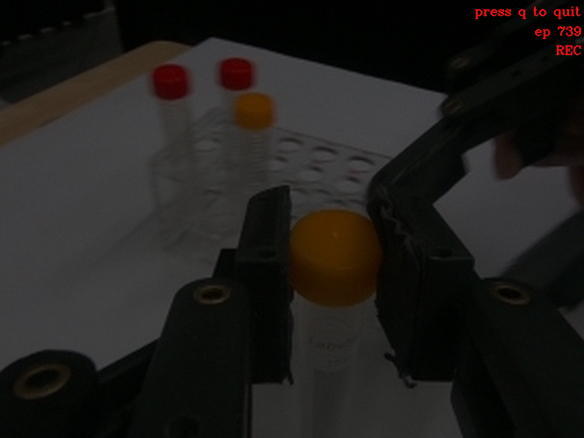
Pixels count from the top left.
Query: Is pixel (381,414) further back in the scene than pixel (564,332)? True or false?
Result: True
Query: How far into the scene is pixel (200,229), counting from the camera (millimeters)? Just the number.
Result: 294
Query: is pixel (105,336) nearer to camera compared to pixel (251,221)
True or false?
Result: False
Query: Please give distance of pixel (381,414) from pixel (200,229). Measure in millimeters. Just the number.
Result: 155
